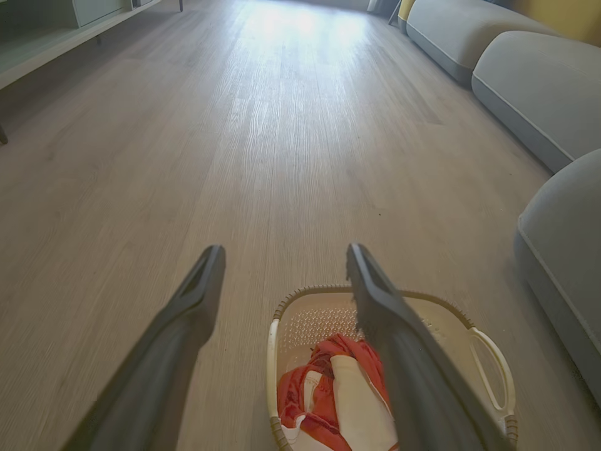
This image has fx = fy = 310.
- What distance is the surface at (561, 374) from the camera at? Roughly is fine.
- about 578 mm
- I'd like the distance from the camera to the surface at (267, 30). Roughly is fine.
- about 2025 mm
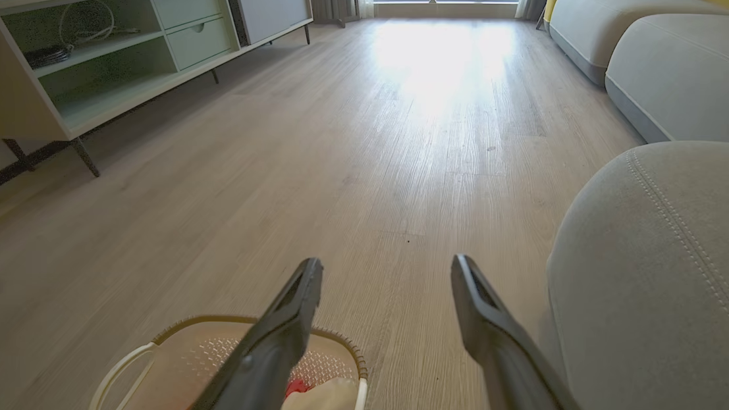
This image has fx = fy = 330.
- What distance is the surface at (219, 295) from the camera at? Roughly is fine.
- about 687 mm
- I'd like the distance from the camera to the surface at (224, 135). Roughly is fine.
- about 1314 mm
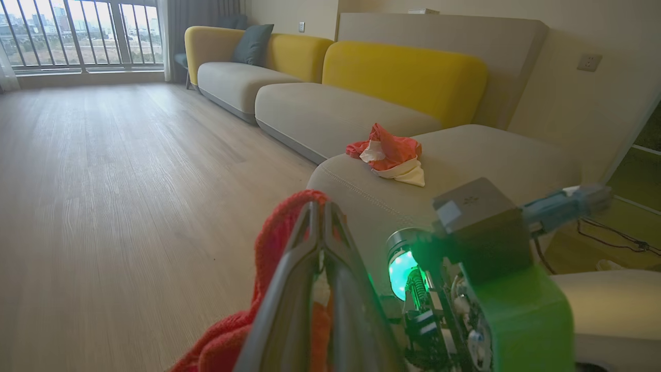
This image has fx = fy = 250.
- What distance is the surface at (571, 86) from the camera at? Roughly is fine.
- about 1437 mm
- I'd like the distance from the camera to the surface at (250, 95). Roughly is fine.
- about 1838 mm
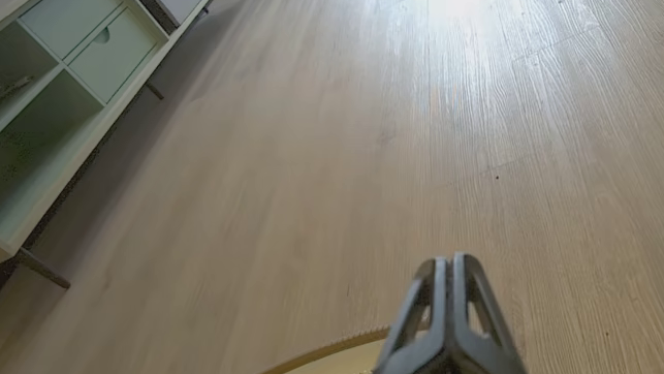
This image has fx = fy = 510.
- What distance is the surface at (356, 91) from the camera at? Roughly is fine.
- about 1258 mm
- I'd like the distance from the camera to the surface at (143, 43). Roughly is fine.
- about 1810 mm
